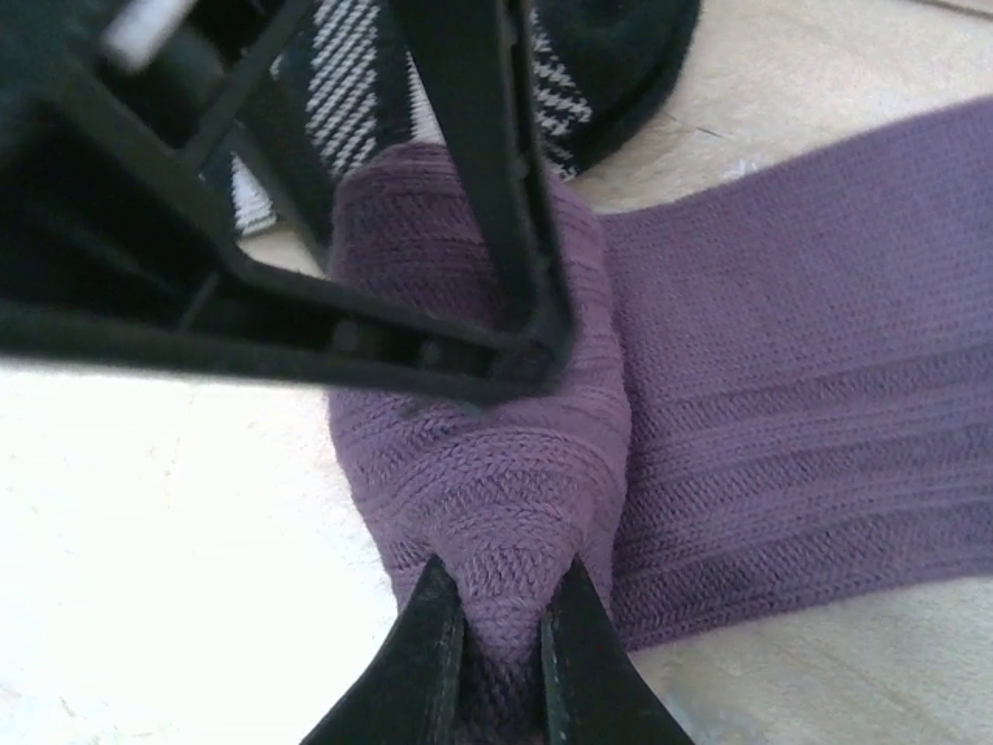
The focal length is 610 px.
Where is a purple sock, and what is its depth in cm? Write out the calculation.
Pixel: (807, 388)
Endpoints: (641, 211), (783, 610)
Size in the image = √((783 − 641)² + (610 − 211)²) = 424 px
True size ≈ 8.1 cm
Depth = focal length × true size ÷ size in the image = 610 × 8.1 ÷ 424 = 11.7 cm
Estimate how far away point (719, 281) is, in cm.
11.9
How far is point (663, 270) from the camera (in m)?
0.123
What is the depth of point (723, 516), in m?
0.101
